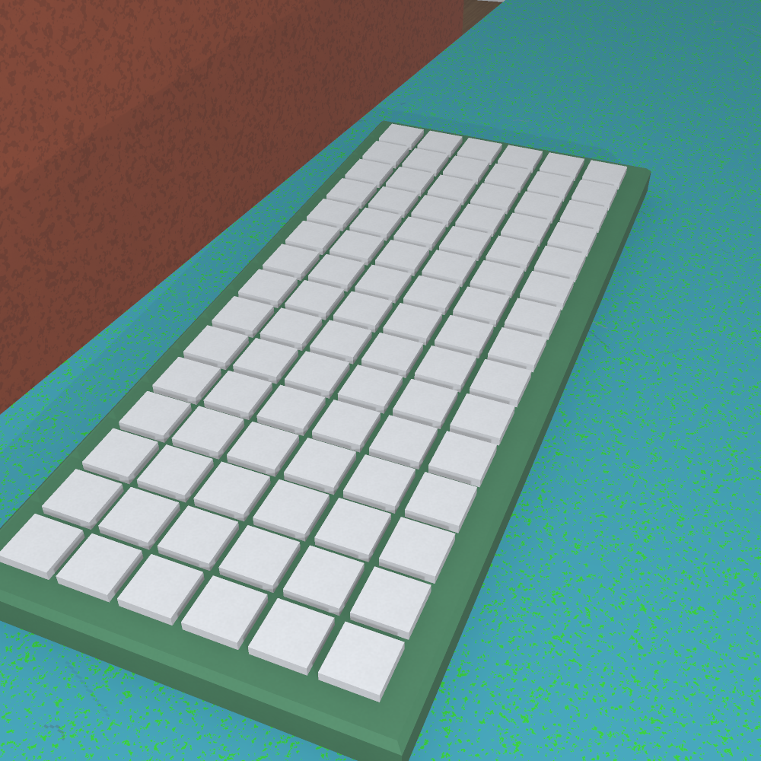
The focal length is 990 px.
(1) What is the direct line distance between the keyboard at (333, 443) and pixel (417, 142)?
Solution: Approx. 20.4 cm
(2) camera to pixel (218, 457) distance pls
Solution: Approx. 29.6 cm
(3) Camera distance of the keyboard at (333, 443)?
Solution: Approx. 30.1 cm
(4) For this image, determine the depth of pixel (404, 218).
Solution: Approx. 40.4 cm
